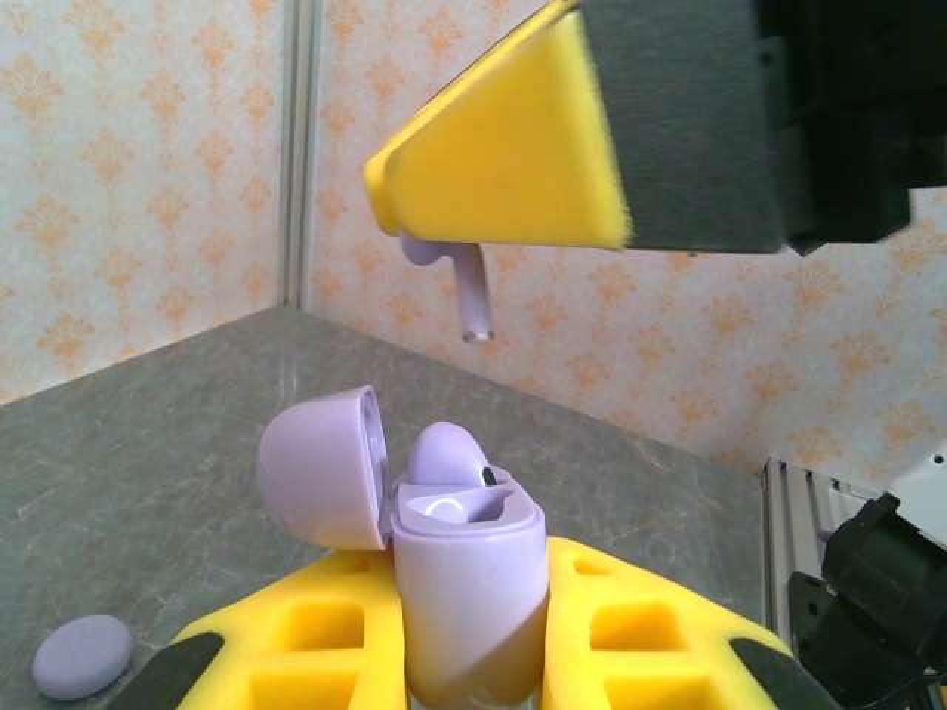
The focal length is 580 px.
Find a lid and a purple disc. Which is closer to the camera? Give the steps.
Lid: pixel (320, 454), depth ≈ 7.0 cm
Purple disc: pixel (80, 658), depth ≈ 33.5 cm
Comparison: 7.0 < 33.5
Answer: lid
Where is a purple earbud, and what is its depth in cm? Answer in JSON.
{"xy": [449, 457], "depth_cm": 8.5}
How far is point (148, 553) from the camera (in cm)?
43.1
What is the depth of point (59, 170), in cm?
57.1
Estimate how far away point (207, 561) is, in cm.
43.4
